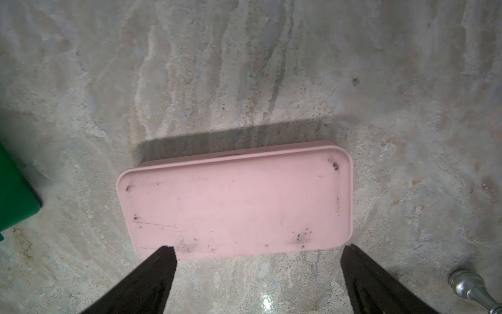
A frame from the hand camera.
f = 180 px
The TCP must translate sideways to align with the pink case at x=236, y=201, by 14 millimeters left.
In the pointing direction, the distance still to close between the jaws and the pink case at x=236, y=201 is 53 millimeters.
